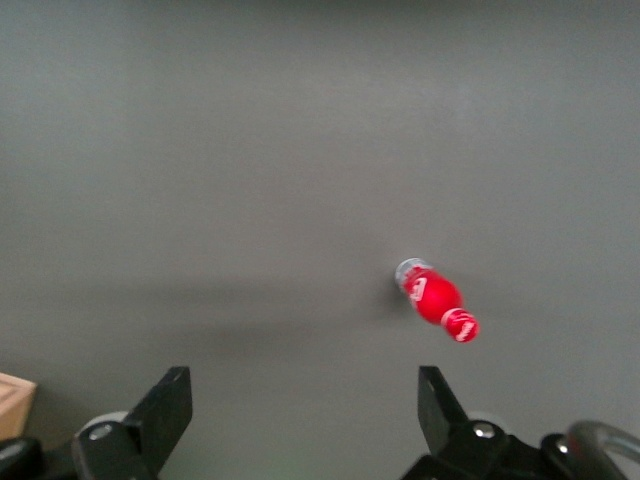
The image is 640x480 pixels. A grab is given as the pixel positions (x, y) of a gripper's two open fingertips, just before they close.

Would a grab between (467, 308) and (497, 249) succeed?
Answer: No

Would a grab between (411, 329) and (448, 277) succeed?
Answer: No

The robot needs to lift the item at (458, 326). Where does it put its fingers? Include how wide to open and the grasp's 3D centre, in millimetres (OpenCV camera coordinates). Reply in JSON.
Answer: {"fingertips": [[430, 331], [465, 296]], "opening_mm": 49, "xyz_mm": [123, 73, 383]}

